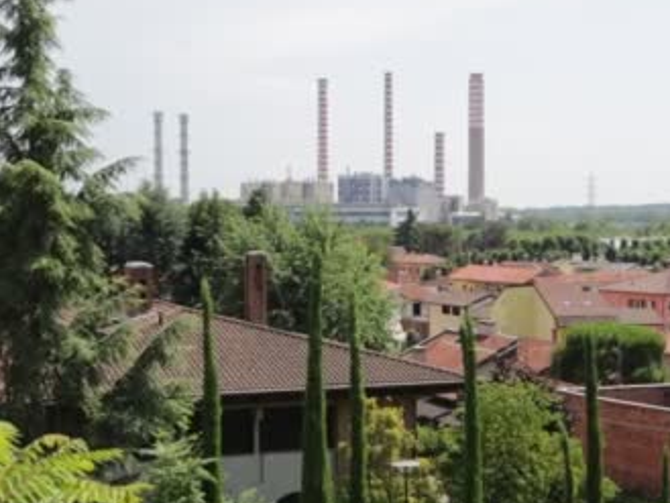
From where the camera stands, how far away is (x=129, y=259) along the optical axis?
133ft

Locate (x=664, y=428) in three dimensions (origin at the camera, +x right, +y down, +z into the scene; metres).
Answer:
(8.60, 4.62, 29.56)

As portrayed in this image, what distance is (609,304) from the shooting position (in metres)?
70.7

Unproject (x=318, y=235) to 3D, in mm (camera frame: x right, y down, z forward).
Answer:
(-554, -555, 38957)

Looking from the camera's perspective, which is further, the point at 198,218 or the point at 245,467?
the point at 198,218

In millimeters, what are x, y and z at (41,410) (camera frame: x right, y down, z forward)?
(-4567, 2476, 17831)

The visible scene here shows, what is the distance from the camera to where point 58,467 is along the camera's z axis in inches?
186

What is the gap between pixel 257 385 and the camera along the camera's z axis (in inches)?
802

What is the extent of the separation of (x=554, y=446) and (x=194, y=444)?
8.23 meters

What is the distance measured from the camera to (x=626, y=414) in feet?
101

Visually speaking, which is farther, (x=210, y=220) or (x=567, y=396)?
(x=210, y=220)

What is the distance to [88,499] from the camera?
4.89 meters

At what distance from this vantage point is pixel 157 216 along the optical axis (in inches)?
1615

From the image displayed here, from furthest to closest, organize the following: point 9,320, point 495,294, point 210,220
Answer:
point 495,294 → point 210,220 → point 9,320

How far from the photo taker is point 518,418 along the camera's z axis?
23340 millimetres

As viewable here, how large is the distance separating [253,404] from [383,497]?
9.65ft

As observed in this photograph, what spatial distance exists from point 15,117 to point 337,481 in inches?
348

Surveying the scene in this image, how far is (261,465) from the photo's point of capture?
67.3ft

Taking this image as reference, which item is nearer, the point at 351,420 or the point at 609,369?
the point at 351,420

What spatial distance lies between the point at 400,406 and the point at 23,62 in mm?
9387

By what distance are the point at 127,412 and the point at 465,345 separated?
5508 millimetres

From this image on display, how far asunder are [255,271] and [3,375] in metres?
9.63

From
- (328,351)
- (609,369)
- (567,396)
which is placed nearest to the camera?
(328,351)
